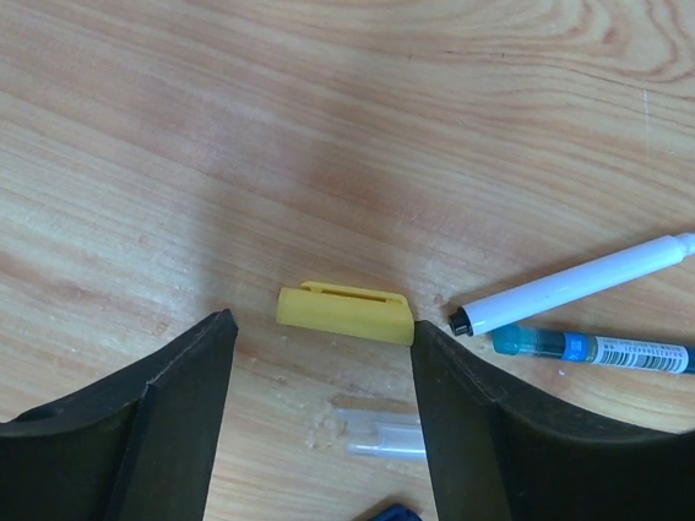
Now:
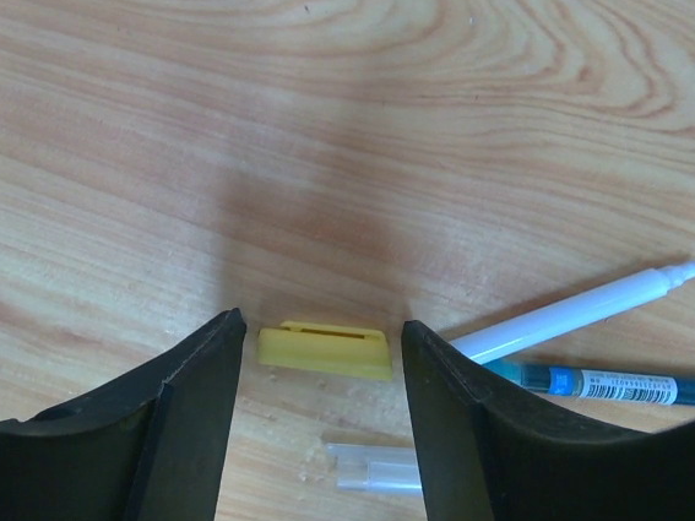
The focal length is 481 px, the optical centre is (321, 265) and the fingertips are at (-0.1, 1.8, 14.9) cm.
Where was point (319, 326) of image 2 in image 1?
[339, 287]
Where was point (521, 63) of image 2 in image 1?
[548, 22]
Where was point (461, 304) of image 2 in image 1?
[478, 267]
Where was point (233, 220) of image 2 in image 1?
[251, 172]
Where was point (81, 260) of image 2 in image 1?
[91, 210]
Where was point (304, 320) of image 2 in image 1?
[324, 281]
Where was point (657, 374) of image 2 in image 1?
[669, 342]
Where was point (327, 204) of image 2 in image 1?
[348, 159]
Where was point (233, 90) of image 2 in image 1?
[257, 37]
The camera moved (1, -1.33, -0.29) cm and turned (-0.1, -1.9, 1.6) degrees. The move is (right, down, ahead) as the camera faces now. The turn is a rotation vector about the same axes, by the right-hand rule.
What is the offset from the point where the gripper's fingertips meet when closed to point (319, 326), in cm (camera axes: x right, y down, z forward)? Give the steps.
In image 1: (339, 287)
Lens distortion: small
Without the rotation = (339, 287) rotated by (0.1, 1.9, -1.6) degrees = (356, 285)
Shift in y = 285 - 326 = -41 px
Pixels from centre = 285 - 265 = 20 px
Depth = (focal length * move down - pixels from centre * move ahead) / shift = (481 * (-1.33) - 20 * (-0.29)) / (-41) = (-639.73 - (-5.8)) / (-41) = -633.93 / (-41) = 15.5 cm
Right of the camera = (x - centre x) * depth / focal length = (319 - 321) * 15.5 / 481 = -0.1 cm
Down from the camera = (y - centre y) * depth / focal length = (326 - 265) * 15.5 / 481 = 2.0 cm
Offset = (right, down, depth) - fingertips = (-0.1, 2.0, 15.5) - (-0.1, 1.8, 14.9) = (0.0, 0.2, 0.6) cm
Is that point where the fingertips would close? yes
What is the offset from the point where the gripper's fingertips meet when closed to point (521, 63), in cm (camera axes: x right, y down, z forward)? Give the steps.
In image 1: (548, 22)
Lens distortion: small
Without the rotation = (548, 22) rotated by (0.1, 1.9, -1.6) degrees = (561, 10)
Shift in y = 10 - 63 = -53 px
Pixels from centre = 10 - 265 = -255 px
Depth = (focal length * move down - pixels from centre * move ahead) / shift = (481 * (-1.33) - (-255) * (-0.29)) / (-53) = (-639.73 - 73.95) / (-53) = -713.68 / (-53) = 13.5 cm
Right of the camera ≈ 5.7 cm
Down from the camera ≈ -5.8 cm
Offset = (right, down, depth) - fingertips = (5.7, -5.8, 13.5) - (-0.1, 1.8, 14.9) = (5.8, -7.6, -1.4) cm
Is that point where the fingertips would close? no
